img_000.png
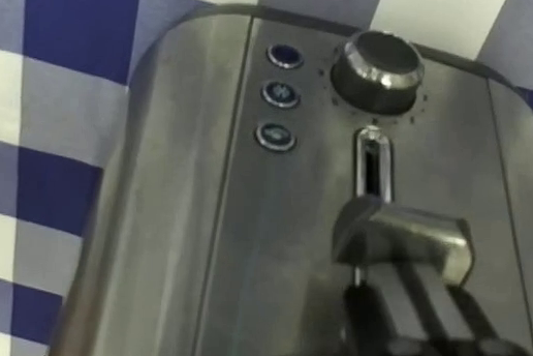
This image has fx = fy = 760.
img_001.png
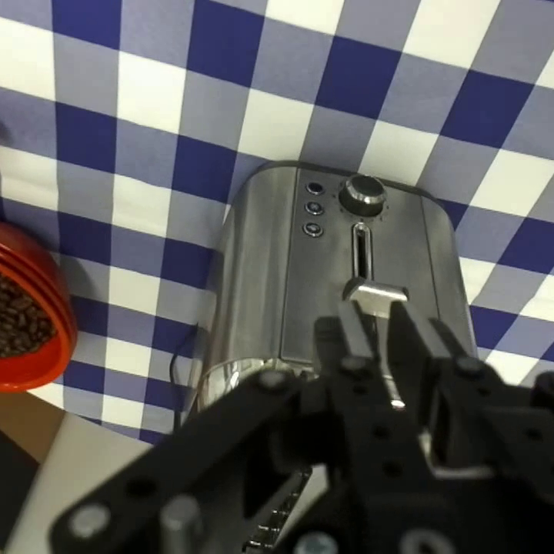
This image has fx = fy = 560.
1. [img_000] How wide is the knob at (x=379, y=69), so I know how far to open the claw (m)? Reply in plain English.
Somewhere near 0.027 m.
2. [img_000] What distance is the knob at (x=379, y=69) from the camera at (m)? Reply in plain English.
Depth: 0.226 m.
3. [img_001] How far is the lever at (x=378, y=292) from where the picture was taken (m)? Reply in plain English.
The depth is 0.277 m.
